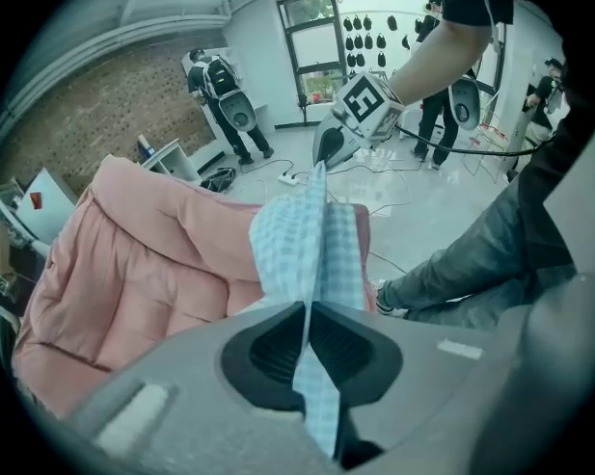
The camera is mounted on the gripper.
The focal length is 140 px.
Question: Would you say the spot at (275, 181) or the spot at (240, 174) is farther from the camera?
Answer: My answer is the spot at (240, 174).

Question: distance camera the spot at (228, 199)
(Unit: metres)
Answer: It's roughly 0.30 meters from the lens.

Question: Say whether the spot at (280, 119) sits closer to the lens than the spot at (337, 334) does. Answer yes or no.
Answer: No.

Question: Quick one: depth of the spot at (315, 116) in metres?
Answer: Close to 2.15 meters.

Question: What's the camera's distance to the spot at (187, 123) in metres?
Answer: It's roughly 1.64 meters from the lens.

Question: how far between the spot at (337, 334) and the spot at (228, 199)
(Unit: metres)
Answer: Close to 0.32 meters.

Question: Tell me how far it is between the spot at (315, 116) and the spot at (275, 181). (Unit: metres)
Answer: roughly 1.86 meters

